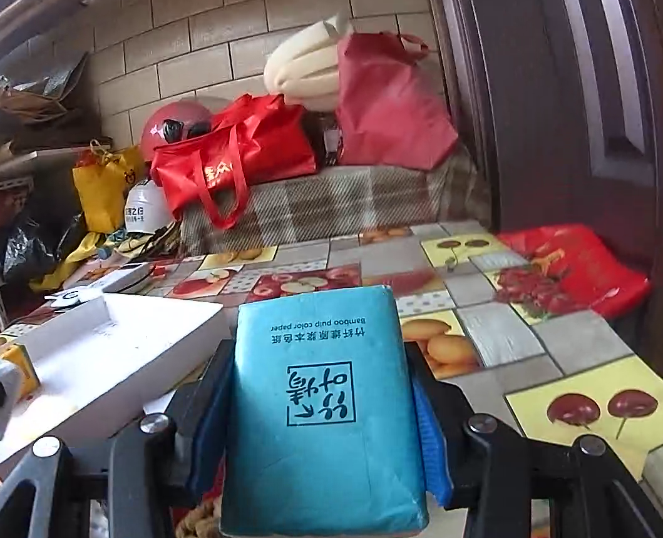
- What's the depth to pixel (59, 241)?
- Looks like 101.9 cm.
- What is the depth value of the blue tissue pack near (323, 408)?
- The blue tissue pack near (323, 408) sits about 9.3 cm away.
- Report the depth value at pixel (77, 249).
- Close to 100.2 cm.
- Could you check if pixel (488, 130) is closer to the camera than 100 cm?
- yep
- How far from pixel (188, 406) is the blue tissue pack near (323, 408)?
- I get 3.3 cm.
- Which one's nearer, pixel (229, 164) or pixel (164, 244)?
- The nearer one is pixel (229, 164).
- Estimate the camera's range to pixel (388, 231).
- The camera is 73.8 cm from pixel (388, 231).
